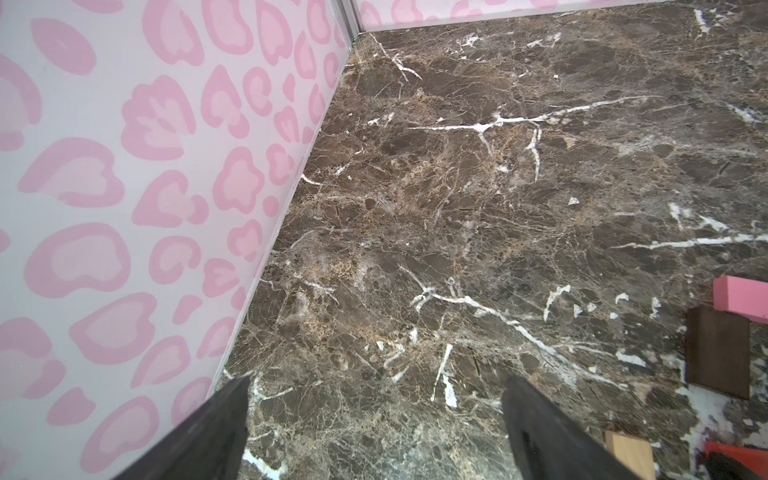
the marble horizontal offset from tool tip (centimeters):
right 18.2
TCP to the marble along tool axis (centimeters):
23.7
